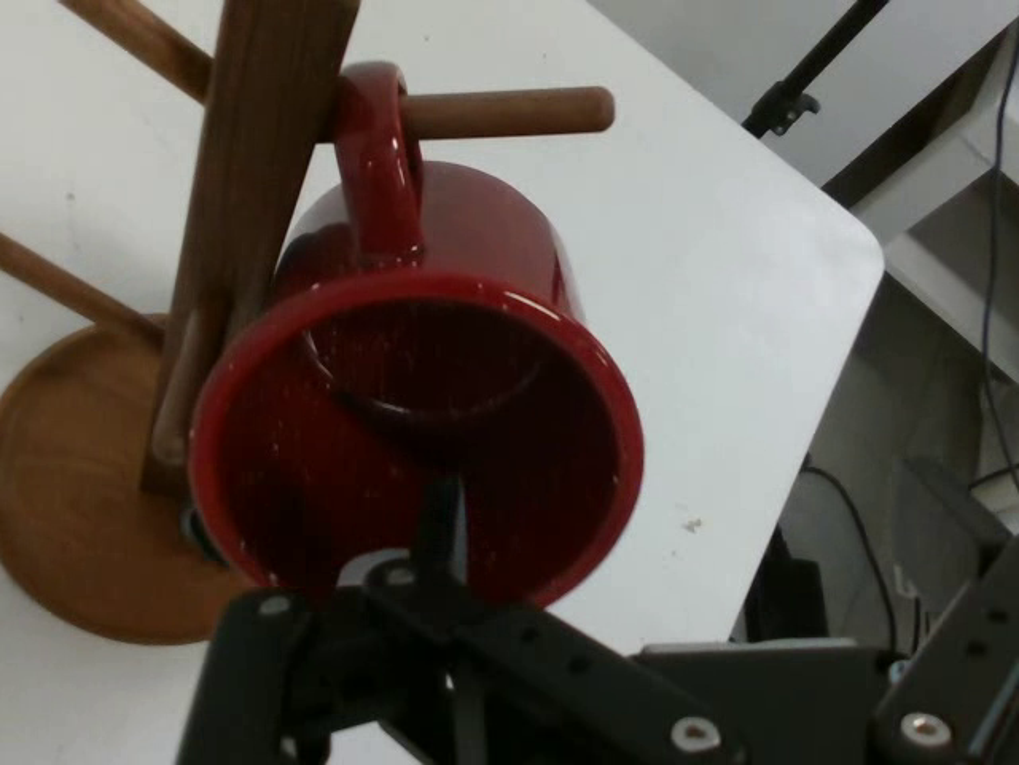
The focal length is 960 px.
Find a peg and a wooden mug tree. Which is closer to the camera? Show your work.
Peg: pixel (519, 110), depth: about 19.6 cm
Wooden mug tree: pixel (263, 192), depth: about 21.6 cm
Compare the depths: 19.6 < 21.6
Closer: peg
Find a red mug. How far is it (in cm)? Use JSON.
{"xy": [480, 254], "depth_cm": 20.5}
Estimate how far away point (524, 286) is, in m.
0.195
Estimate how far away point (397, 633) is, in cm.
12.9
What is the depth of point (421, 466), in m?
0.290
